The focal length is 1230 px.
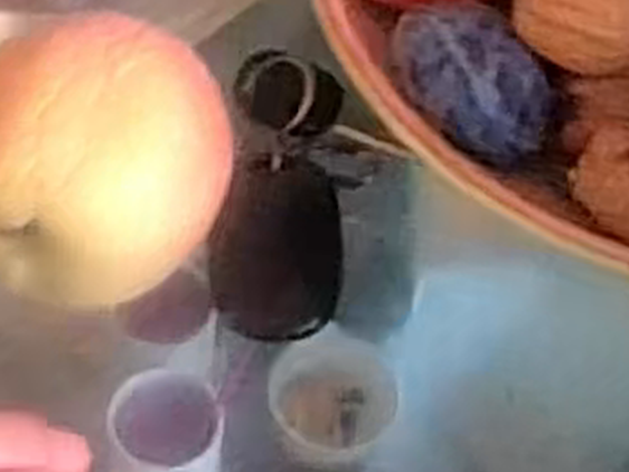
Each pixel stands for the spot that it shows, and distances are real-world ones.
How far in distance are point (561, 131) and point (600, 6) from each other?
0.039 metres

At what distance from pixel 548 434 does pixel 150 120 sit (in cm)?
78.7

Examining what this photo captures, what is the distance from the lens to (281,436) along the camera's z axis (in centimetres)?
108.3

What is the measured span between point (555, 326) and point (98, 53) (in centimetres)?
77.2

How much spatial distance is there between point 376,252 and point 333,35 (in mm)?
717

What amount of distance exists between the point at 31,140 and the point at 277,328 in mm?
84

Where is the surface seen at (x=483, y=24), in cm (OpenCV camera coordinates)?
(4.5, -5.7, 33.4)

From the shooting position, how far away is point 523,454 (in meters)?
1.029

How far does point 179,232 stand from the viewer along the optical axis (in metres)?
0.304

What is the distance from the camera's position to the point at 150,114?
0.291 m

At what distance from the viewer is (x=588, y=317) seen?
0.999m

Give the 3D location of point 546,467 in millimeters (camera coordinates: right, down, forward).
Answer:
(189, 189, 1019)

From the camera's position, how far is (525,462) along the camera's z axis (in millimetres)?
1029

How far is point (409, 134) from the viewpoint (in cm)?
33.5

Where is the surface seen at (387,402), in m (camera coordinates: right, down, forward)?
(0.063, 0.144, 1.073)

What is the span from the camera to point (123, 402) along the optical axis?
0.780 meters

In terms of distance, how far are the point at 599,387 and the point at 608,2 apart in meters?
0.720

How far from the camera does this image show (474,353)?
1.048 meters

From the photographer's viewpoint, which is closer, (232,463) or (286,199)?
(286,199)

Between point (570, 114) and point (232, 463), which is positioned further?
point (232, 463)
